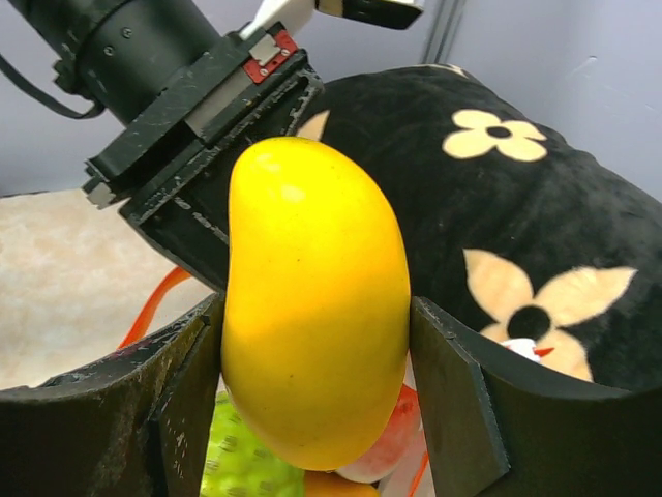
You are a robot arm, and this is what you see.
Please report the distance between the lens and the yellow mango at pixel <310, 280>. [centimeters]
It's roughly 11.0 centimeters from the lens.

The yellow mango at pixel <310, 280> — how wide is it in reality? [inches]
Around 2.3 inches across.

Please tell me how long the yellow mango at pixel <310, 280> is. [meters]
0.106 meters, roughly.

